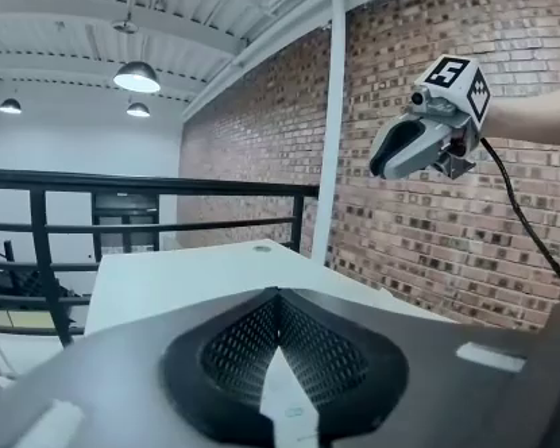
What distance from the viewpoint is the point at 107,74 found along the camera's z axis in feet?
8.193

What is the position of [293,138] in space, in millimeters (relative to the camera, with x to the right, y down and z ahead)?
(119, -744, 1659)

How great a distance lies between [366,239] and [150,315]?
3.854 ft

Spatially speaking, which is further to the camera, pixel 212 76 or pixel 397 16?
pixel 212 76

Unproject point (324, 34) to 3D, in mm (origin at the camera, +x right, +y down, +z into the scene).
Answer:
(381, -1555, 1226)

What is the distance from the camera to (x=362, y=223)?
4.034 ft

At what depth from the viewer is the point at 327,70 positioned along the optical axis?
1.285m

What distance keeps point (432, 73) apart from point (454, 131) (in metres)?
0.092

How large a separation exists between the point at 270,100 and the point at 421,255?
6.335ft

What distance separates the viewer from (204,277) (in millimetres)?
513

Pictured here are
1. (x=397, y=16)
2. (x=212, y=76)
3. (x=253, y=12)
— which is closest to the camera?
(x=397, y=16)

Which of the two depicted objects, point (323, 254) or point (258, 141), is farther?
point (258, 141)

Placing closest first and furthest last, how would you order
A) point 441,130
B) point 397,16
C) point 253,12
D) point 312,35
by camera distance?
point 441,130 < point 397,16 < point 312,35 < point 253,12

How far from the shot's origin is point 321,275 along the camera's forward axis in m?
0.586

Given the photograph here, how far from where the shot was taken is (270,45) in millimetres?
1761

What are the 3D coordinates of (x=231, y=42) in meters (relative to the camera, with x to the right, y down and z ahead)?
(-0.698, -2.525, 2.131)

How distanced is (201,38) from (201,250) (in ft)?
9.398

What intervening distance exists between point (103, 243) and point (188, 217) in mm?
3131

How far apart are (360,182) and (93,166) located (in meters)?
5.723

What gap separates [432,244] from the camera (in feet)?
3.008

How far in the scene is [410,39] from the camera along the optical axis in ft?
2.523

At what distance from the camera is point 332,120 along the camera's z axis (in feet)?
3.687
